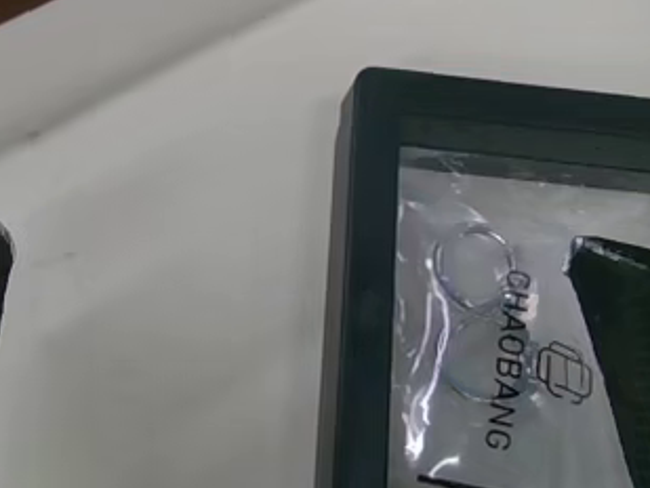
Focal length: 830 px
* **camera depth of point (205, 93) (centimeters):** 13
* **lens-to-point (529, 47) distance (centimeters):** 14
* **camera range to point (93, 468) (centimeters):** 11
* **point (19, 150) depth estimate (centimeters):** 12
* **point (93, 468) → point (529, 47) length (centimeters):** 9
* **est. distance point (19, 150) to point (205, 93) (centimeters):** 3
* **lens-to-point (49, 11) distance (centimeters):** 13
